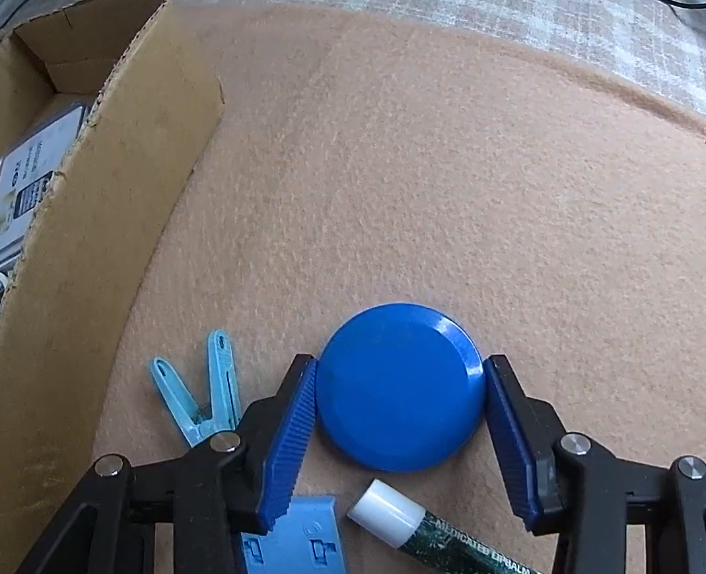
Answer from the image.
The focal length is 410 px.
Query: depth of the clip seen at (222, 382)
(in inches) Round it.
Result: The camera is separated from the clip seen at (222, 382) by 5in.
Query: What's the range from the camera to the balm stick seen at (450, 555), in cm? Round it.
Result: Seen from the camera, the balm stick seen at (450, 555) lies at a depth of 10cm.
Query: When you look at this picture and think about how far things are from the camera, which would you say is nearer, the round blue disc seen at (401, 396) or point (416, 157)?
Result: Comparing the round blue disc seen at (401, 396) and point (416, 157), the smaller distance from the camera belongs to the round blue disc seen at (401, 396).
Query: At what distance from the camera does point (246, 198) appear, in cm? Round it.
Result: The distance from the camera to point (246, 198) is 15cm.
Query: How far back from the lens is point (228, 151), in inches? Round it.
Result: Along the camera's viewing axis, point (228, 151) is 6in out.
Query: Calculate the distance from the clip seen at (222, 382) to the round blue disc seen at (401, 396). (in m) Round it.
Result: From the clip seen at (222, 382) to the round blue disc seen at (401, 396) it is 0.06m.
